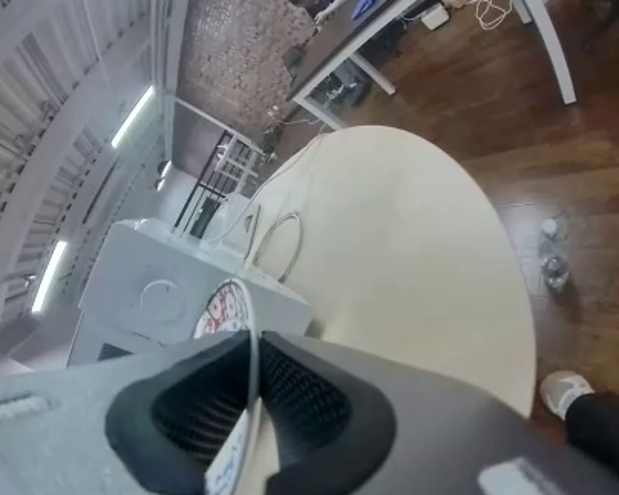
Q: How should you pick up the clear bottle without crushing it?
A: Grip it gently around the middle and lift it slowly, keeping it upright.
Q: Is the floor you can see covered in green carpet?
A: No, the floor is brown wood.
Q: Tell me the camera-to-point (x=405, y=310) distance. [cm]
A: 22.0
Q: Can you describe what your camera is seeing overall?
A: The view is a tilted indoor room with a rounded, pale table in the middle and a dark gripper at the bottom edge. A boxy white object and something with a red and white pattern are near the gripper, and a clear bottle stands on the wooden floor. A brick wall, another table and bright strip lights are in the background.
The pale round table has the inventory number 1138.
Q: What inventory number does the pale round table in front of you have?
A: Number 1138.
